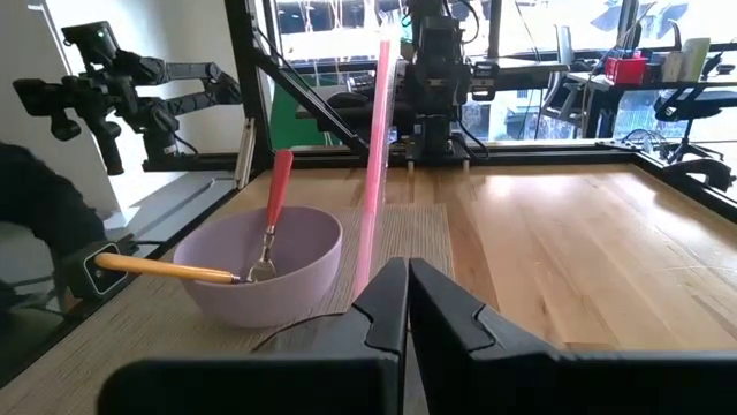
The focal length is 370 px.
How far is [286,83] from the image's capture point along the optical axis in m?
0.720

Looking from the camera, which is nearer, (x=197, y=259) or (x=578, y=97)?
(x=197, y=259)

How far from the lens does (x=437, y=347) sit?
0.073 m

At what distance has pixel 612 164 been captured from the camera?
70.8cm

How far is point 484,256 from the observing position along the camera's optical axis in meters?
0.431

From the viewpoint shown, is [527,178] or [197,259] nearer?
[197,259]

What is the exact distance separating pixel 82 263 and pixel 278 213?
0.196 m

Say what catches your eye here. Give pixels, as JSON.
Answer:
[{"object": "pink utensil", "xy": [371, 173]}]

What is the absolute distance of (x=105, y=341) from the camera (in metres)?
0.332

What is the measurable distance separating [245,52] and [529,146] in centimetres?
59.4

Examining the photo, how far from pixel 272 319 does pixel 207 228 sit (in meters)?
0.130

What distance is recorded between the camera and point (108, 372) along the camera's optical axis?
0.299m

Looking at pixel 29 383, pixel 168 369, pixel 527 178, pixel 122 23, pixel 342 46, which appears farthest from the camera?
pixel 342 46

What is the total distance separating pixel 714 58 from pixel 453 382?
115.73 inches

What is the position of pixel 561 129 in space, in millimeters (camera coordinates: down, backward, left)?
(-647, -3001, -1520)

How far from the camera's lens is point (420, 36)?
54.8 centimetres

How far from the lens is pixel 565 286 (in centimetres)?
37.3

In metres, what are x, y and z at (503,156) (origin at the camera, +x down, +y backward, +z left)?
(-0.106, -0.739, -0.259)
